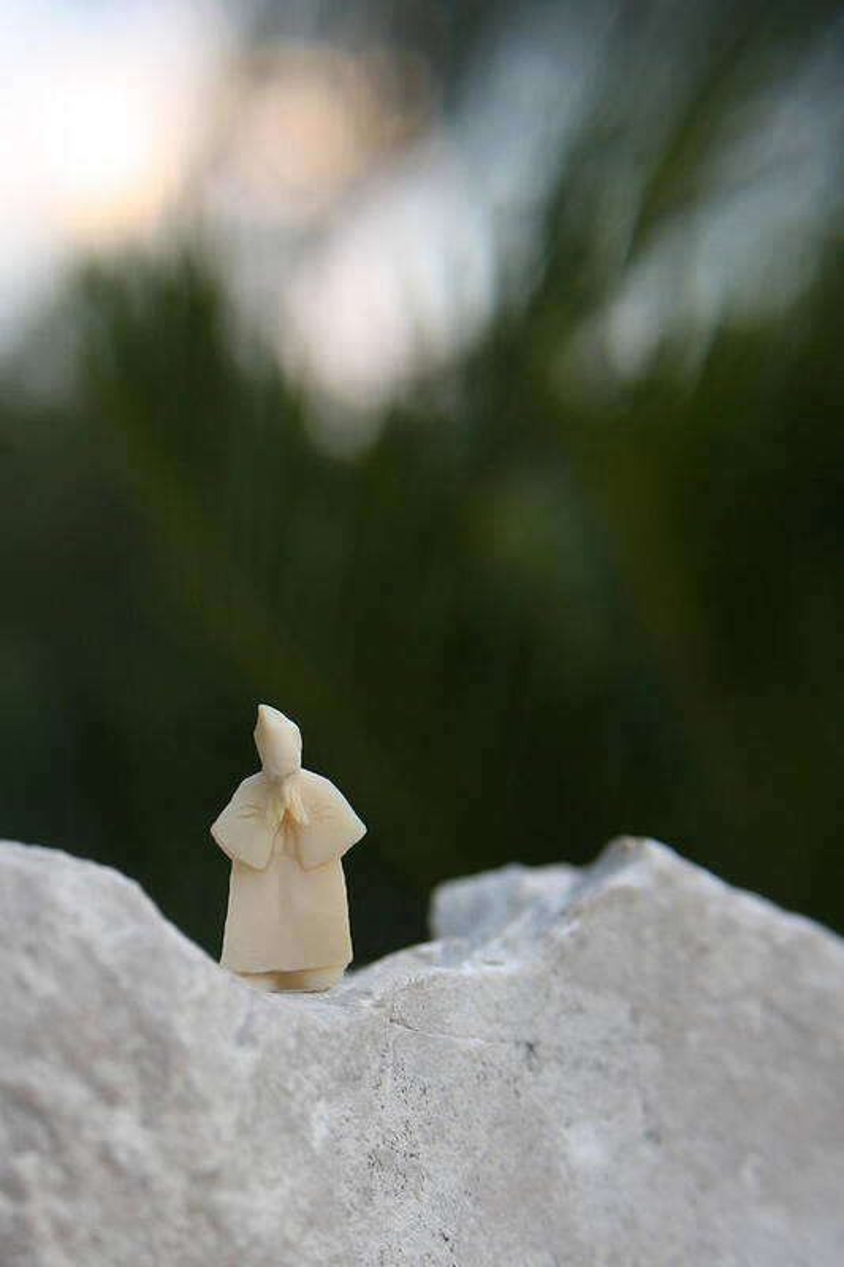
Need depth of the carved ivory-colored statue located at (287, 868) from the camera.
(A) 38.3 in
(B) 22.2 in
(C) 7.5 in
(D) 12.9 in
(C) 7.5 in
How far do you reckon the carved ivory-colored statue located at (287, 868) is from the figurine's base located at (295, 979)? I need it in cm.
1.0 cm
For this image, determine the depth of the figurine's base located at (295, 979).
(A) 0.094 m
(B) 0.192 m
(B) 0.192 m
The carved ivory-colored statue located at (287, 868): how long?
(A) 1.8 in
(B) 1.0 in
(B) 1.0 in
